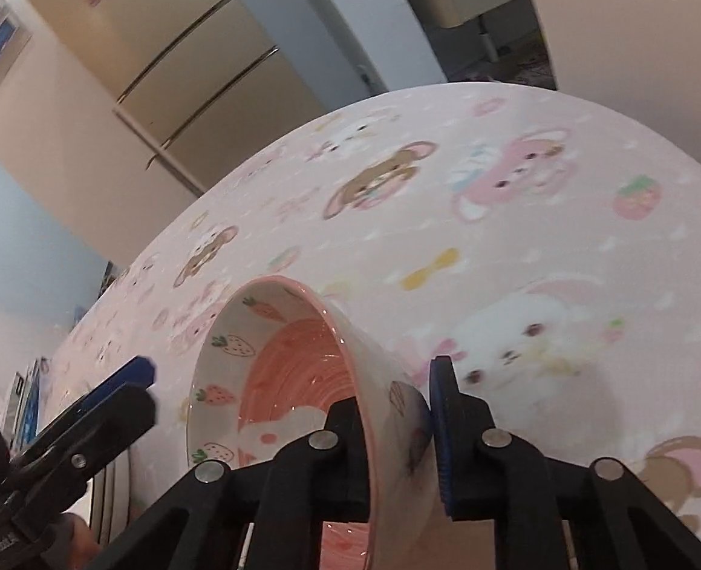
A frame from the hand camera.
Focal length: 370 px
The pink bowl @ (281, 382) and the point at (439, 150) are 213 mm apart.
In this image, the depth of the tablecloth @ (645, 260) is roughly 141 mm.
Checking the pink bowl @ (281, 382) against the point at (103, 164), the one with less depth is the pink bowl @ (281, 382).
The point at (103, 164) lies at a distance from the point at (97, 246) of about 503 mm.
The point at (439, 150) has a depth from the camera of 274 mm.
